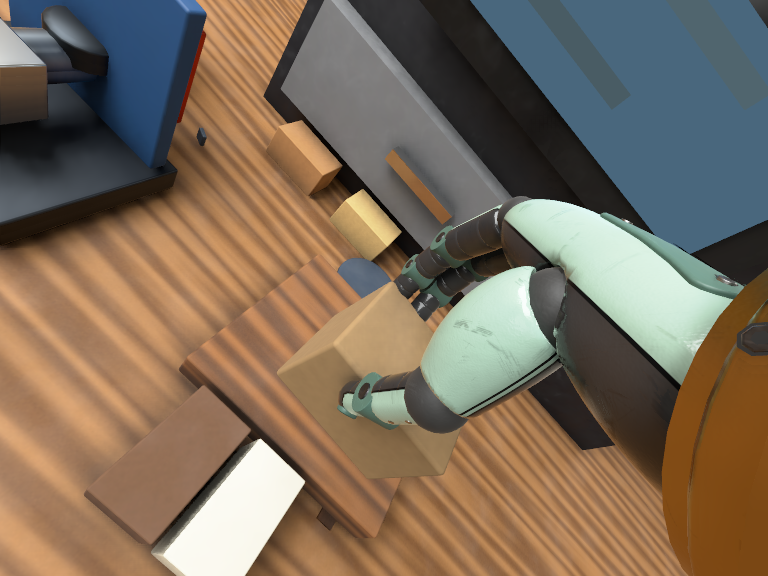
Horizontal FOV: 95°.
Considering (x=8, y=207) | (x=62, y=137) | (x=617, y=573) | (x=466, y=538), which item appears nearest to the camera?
(x=8, y=207)

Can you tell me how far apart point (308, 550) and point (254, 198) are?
442mm

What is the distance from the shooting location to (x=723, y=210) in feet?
1.30

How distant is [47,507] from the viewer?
26.1 cm

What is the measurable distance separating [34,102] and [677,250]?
470 mm

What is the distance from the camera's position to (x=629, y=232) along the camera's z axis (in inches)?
2.88

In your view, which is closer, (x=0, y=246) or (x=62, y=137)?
(x=0, y=246)

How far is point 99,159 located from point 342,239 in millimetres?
324

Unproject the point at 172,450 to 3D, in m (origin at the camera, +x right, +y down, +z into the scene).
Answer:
(-0.166, 0.128, 0.278)

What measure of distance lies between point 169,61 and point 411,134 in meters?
0.30

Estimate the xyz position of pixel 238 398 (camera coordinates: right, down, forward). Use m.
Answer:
(-0.139, 0.105, 0.337)

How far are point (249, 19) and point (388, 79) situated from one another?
1.516ft

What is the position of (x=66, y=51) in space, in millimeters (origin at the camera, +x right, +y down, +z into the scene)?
(-289, -215, 321)

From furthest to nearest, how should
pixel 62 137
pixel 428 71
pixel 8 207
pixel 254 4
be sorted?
pixel 254 4, pixel 428 71, pixel 62 137, pixel 8 207

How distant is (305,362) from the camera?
0.476ft

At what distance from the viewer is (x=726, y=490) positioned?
0.04 m

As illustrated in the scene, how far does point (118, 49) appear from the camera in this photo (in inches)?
12.90

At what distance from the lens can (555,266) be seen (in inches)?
3.18

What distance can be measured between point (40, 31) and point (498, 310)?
1.521ft

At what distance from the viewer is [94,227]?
0.37 meters

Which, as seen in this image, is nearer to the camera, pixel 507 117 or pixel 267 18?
pixel 507 117

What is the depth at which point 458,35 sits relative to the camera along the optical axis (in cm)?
42.2

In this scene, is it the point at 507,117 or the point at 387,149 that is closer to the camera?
the point at 507,117
